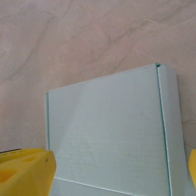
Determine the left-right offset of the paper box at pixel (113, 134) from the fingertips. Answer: 0.7 centimeters left
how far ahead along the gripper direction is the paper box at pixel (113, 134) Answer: around 4.4 centimeters
